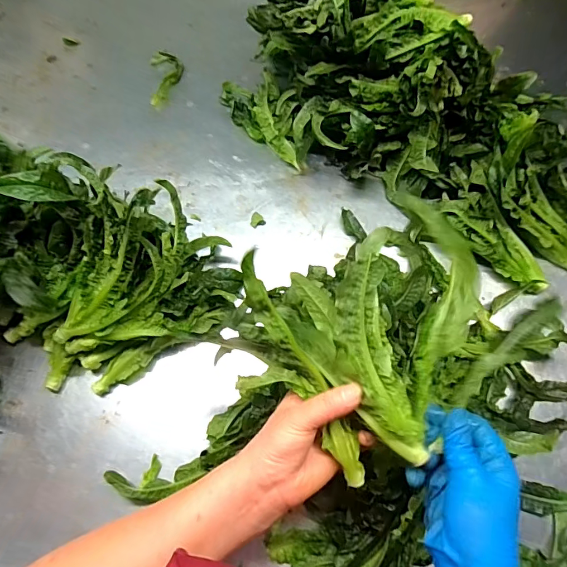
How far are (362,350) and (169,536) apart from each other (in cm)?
19.4

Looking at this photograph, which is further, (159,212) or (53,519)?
(159,212)

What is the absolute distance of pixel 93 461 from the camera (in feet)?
1.47

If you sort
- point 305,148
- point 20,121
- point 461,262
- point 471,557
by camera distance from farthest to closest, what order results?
point 20,121
point 305,148
point 461,262
point 471,557

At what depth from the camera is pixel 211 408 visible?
0.47 metres

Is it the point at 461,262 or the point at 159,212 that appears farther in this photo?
the point at 159,212

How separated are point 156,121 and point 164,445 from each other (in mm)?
453

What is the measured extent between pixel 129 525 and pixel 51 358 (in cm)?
23.8

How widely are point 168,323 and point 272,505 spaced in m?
0.22

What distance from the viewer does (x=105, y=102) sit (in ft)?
2.09

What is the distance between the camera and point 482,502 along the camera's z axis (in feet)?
0.95

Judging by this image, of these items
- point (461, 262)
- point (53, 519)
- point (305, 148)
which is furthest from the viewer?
point (305, 148)

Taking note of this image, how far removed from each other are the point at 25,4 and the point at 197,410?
2.439 ft

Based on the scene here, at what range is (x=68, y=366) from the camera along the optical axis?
47.3 cm

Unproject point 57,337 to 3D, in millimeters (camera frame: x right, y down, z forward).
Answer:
(-243, 58, 447)

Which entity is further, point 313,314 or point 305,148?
point 305,148

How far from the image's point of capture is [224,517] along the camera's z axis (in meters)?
0.30

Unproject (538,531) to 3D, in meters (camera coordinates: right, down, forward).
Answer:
(0.257, 0.250, 0.420)

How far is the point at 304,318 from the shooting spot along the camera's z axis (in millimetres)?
334

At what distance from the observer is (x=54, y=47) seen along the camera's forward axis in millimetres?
672

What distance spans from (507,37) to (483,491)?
721 mm

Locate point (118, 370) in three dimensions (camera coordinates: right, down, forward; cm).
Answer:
(-18.4, 9.8, 46.5)

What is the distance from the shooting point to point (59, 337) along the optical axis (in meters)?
0.45
